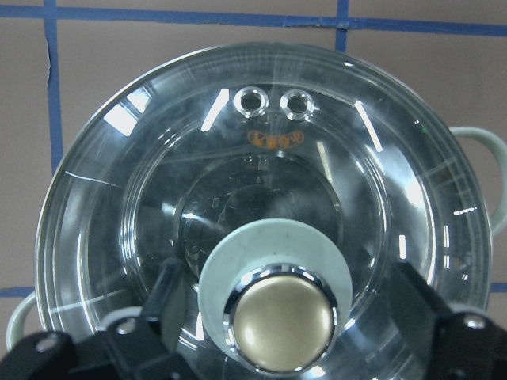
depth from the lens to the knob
around 13.6 centimeters
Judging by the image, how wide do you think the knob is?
around 3.7 centimeters
